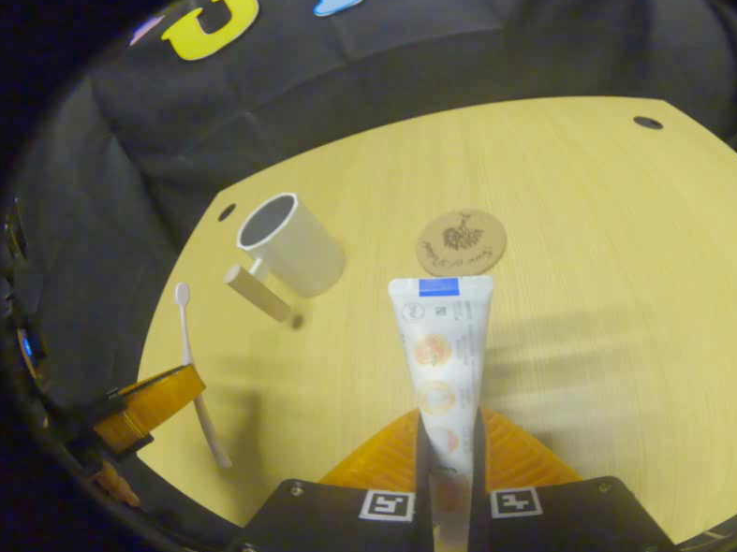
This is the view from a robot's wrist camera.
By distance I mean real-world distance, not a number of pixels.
What is the direct line distance between the spot at column 413, row 79 and the spot at column 473, row 427? Reply in plain English.
Answer: A string stretched from the spot at column 413, row 79 to the spot at column 473, row 427 would measure 663 mm.
Tell me if the spot at column 473, row 427 is farther away than the spot at column 216, row 237. Answer yes or no.
Answer: no
Depth estimate for the spot at column 668, row 160, please. Reply in plain English.
Answer: The spot at column 668, row 160 is at a depth of 226 mm.
I need the depth offset of the spot at column 523, row 151 relative to the spot at column 658, row 272, please. Reply in plain English.
Answer: The front-to-back separation from the spot at column 658, row 272 back to the spot at column 523, row 151 is 175 mm.
